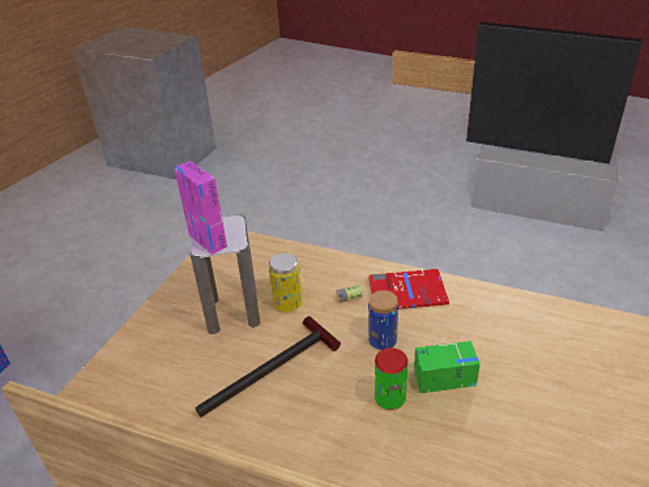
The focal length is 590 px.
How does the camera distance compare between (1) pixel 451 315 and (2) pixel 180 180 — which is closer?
(2) pixel 180 180

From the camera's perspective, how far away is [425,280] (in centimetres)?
151.8

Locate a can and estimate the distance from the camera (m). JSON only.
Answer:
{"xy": [391, 379], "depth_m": 1.159}

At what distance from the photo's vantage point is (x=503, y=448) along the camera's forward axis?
3.722ft

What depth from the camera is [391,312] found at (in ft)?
4.213

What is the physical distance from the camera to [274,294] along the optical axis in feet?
4.723

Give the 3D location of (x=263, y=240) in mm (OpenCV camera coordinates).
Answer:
(-172, -8, 1703)

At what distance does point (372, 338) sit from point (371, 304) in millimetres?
98

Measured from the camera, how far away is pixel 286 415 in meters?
1.231

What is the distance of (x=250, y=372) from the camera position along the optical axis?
1.296 metres

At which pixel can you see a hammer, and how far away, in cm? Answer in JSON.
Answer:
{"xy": [272, 364], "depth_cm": 131.0}

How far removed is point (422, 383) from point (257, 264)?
598 mm

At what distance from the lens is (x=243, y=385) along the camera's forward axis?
4.182 ft

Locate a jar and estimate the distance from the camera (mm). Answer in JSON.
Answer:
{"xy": [383, 320], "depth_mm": 1288}

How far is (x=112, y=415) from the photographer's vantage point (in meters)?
1.123

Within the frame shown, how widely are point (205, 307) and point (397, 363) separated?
0.471m

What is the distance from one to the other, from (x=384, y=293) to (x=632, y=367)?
1.907ft

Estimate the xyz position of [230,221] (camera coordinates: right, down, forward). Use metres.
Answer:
(-0.213, -0.051, 1.376)
